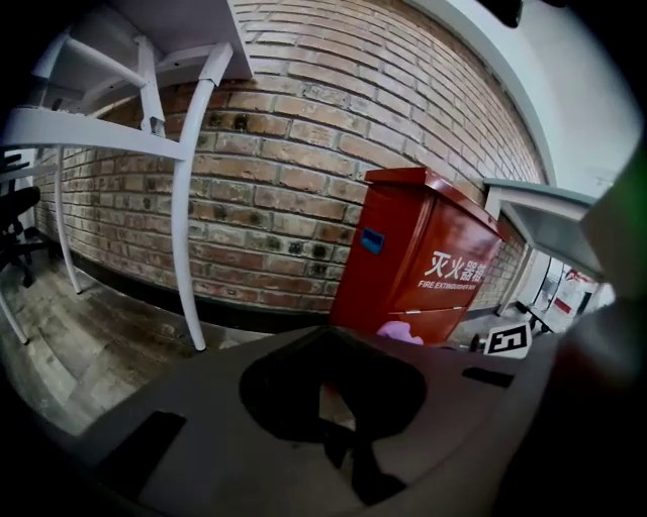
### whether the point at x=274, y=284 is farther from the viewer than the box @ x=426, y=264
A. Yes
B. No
A.

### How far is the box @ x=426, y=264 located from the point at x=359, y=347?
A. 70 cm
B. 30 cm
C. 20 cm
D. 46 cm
C.

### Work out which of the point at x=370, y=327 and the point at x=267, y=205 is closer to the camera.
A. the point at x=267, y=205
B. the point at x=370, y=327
B.

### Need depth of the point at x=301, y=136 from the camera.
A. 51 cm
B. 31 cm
B.

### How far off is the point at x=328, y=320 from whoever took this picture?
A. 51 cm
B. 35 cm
A.

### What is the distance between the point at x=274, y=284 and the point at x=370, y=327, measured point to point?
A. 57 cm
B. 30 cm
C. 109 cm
B.

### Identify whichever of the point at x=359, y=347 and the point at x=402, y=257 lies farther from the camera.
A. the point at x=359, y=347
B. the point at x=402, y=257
B.

